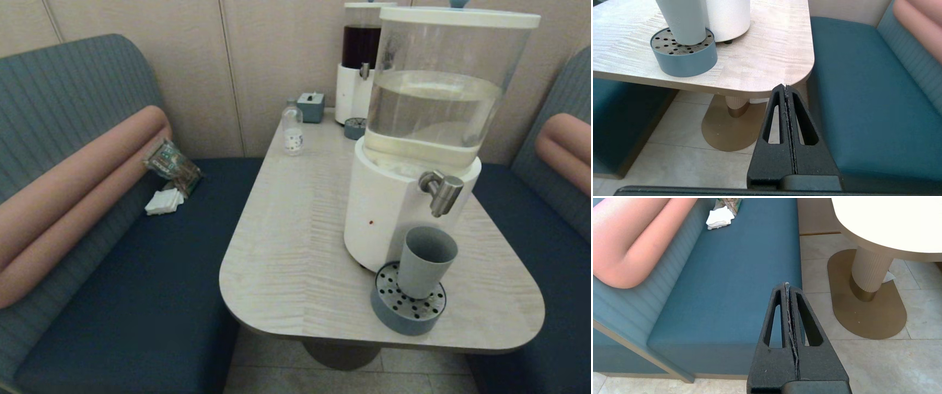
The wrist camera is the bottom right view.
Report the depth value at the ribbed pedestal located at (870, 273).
39.3in
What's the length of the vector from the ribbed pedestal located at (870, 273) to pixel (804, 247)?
25.8in
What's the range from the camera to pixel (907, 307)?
42.9in
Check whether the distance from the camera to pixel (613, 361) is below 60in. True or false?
True
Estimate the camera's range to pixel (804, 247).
60.8in
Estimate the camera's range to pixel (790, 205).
40.9in
